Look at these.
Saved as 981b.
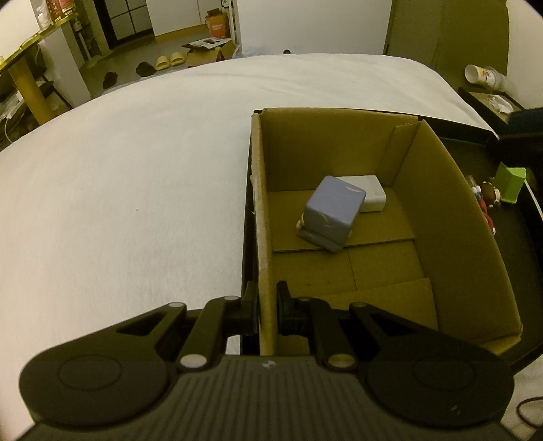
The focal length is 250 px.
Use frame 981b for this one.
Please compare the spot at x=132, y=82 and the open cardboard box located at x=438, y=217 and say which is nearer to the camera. The open cardboard box located at x=438, y=217
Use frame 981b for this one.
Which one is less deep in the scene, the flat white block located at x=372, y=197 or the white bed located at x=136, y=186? The flat white block
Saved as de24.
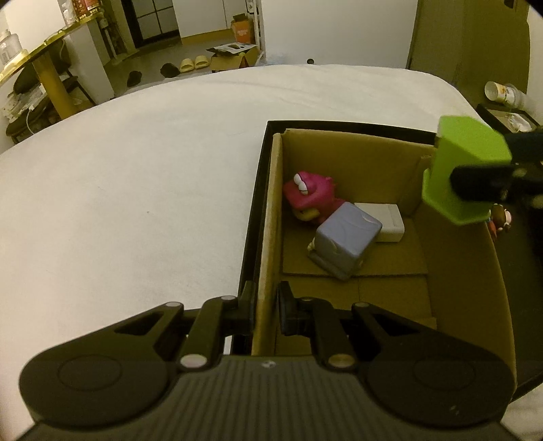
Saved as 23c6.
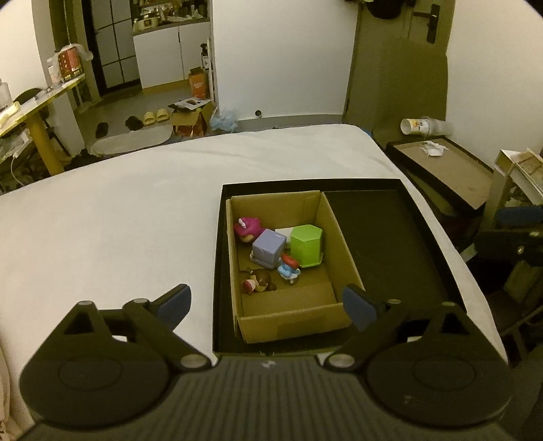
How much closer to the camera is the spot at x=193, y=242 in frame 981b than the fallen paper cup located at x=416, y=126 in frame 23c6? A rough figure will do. 20 inches
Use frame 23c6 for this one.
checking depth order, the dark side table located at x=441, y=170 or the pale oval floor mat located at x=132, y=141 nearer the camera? The dark side table
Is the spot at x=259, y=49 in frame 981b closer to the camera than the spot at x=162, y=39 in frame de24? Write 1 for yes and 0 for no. 1
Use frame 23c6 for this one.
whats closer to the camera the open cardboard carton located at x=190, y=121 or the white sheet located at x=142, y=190 The white sheet
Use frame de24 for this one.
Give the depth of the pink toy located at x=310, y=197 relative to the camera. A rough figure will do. 8 inches
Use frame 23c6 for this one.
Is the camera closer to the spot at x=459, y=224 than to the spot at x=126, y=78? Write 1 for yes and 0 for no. 1
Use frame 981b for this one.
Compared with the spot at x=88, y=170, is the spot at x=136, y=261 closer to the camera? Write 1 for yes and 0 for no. 1
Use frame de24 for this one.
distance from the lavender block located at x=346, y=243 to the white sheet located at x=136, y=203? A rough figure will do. 10 inches
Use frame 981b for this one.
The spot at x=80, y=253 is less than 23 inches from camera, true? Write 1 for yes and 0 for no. 1
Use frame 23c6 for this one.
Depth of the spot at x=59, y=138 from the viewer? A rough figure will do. 48 inches
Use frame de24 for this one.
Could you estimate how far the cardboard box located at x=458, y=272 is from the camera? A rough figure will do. 6 inches
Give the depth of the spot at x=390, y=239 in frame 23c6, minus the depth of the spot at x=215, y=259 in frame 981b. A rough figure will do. 9 inches
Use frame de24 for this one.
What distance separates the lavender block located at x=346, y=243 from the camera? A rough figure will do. 7 inches
